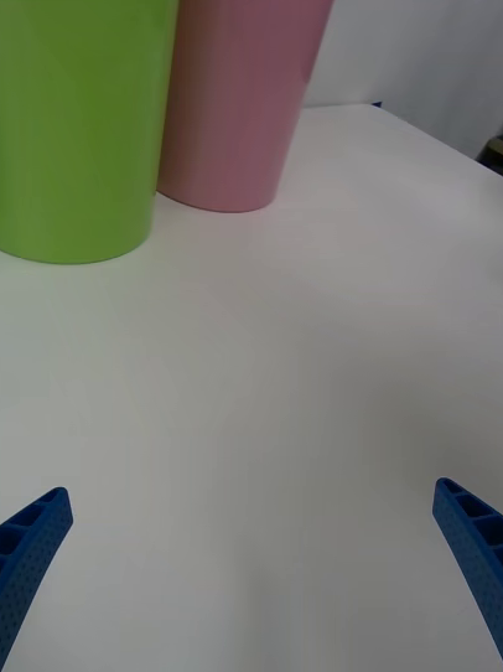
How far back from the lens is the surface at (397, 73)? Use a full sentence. Measured from the camera, the surface at (397, 73) is 874 mm away.
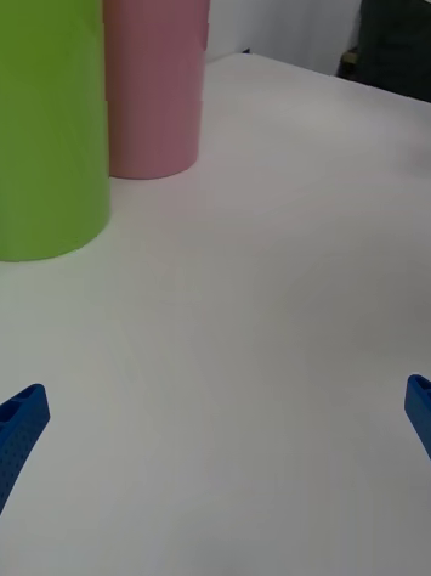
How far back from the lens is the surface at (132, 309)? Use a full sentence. Measured from the camera, the surface at (132, 309) is 381 mm away.
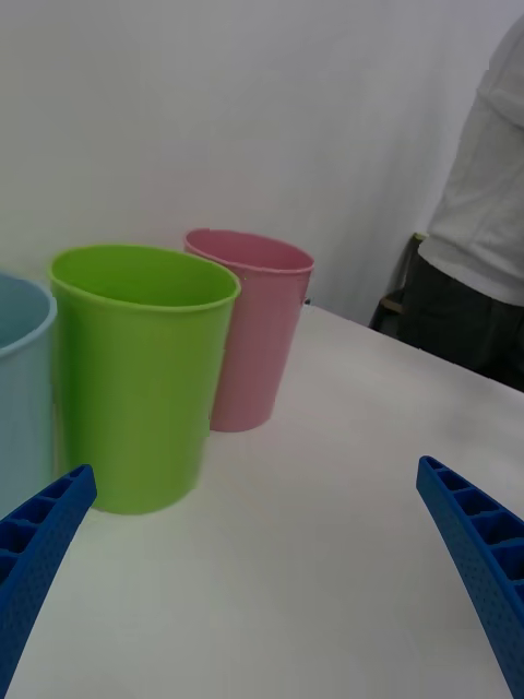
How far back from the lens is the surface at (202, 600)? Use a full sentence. Measured from the camera, the surface at (202, 600) is 350 mm away.
